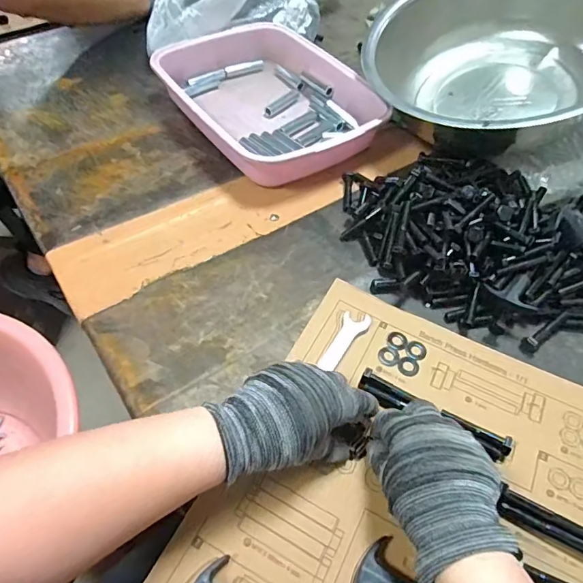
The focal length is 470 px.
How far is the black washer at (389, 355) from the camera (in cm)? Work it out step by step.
Opposite edges: (377, 356), (399, 356)
Physical size ≈ 2.1 cm
Apparent size = 399 - 377 = 22 px
Depth = focal length × physical size / apparent size = 470 × 2.1 / 22 = 44.9 cm
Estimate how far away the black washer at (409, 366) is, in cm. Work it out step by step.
Opposite edges: (397, 366), (419, 366)
Physical size ≈ 2.1 cm
Apparent size = 419 - 397 = 22 px
Depth = focal length × physical size / apparent size = 470 × 2.1 / 22 = 44.9 cm
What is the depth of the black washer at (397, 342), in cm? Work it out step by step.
Opposite edges: (388, 335), (405, 346)
Physical size ≈ 2.0 cm
Apparent size = √((405 - 388)² + (346 - 335)²) = 20 px
Depth = focal length × physical size / apparent size = 470 × 2.0 / 20 = 47.0 cm
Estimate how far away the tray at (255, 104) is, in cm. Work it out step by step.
Opposite edges: (150, 59), (390, 116)
Physical size ≈ 35.0 cm
Apparent size = √((390 - 150)² + (116 - 59)²) = 247 px
Depth = focal length × physical size / apparent size = 470 × 35.0 / 247 = 66.6 cm
